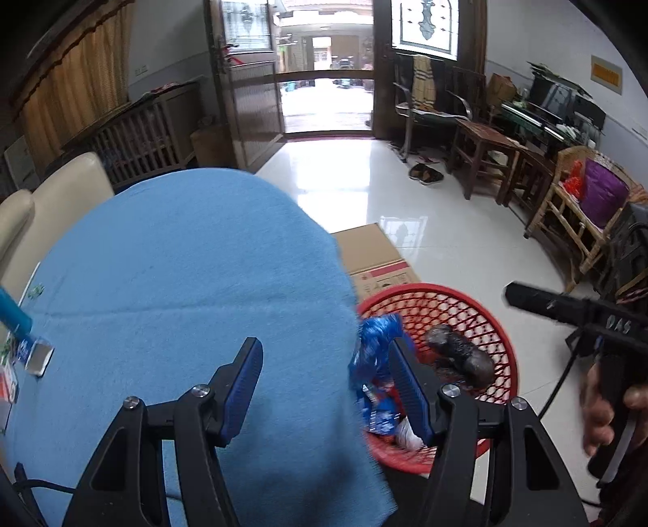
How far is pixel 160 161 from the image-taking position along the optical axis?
1603mm

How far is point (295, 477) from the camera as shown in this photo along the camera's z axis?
0.492 ft

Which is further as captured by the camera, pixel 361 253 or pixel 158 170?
pixel 158 170

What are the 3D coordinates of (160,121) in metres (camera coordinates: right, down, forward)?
(-1.250, -1.206, 1.317)

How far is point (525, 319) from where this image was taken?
86.9 centimetres

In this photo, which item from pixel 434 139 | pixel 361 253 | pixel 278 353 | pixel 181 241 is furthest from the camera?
pixel 434 139

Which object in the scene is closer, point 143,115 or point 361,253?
point 361,253

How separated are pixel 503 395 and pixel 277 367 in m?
0.28

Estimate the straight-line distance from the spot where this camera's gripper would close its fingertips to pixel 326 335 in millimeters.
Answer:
107

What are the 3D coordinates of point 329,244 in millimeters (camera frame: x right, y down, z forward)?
(8, -47, 338)

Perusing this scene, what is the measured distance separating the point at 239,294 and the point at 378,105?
2.47 meters

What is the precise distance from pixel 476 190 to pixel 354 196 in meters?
0.99

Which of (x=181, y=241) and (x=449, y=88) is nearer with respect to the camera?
(x=181, y=241)

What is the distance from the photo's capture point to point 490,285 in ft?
3.30

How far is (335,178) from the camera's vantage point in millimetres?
1662

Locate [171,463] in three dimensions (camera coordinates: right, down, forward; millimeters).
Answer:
(-139, 169, 148)

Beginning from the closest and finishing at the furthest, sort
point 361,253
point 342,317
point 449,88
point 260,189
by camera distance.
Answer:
point 342,317, point 260,189, point 361,253, point 449,88

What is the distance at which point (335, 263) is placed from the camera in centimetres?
31.1

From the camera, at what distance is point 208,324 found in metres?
0.25

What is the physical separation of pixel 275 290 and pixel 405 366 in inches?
7.84

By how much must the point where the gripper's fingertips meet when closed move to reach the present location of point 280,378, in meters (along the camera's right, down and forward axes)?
(-0.039, 0.055, 0.078)

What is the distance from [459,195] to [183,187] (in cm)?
169.8

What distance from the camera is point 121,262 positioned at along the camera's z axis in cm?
32.4

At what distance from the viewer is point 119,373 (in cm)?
20.2

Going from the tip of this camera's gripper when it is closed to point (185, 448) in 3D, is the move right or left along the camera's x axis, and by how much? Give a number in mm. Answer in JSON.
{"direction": "left", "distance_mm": 38}

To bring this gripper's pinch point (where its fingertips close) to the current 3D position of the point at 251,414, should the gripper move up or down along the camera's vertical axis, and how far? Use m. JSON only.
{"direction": "down", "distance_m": 0.083}

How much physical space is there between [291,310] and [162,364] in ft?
0.51
